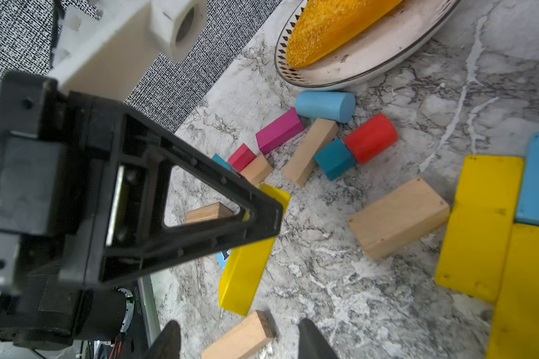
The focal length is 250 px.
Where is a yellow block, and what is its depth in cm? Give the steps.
Location: (473, 253)
Endpoints: (465, 293), (496, 156)
Size in the image = sqrt((496 - 465)^2 + (293 - 156)^2) = 140 px
Actual size: about 9.2 cm
Depth = focal length * actual size / size in the image = 250 * 9.2 / 140 = 16.4 cm
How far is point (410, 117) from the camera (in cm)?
23.5
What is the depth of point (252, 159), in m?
0.325
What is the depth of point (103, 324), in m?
0.320
